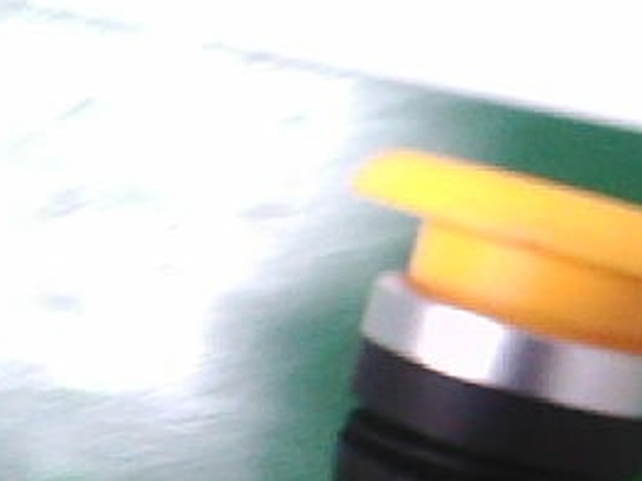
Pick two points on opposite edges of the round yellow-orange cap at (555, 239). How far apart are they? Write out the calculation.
Actual size ≈ 1.3 cm
Edges: (532, 328), (569, 189)
Size in pixels = √((569 - 532)² + (328 - 189)²) = 144 px
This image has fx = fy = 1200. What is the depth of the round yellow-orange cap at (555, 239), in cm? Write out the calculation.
Distance = focal length × actual size / size in pixels = 1200 × 1.3 / 144 = 10.8 cm
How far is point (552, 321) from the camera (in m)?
0.109
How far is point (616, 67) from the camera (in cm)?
26.0
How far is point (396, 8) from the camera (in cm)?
25.7
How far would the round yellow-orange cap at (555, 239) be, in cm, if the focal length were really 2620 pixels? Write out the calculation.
Distance = focal length × actual size / size in pixels = 2620 × 1.3 / 144 = 23.7 cm
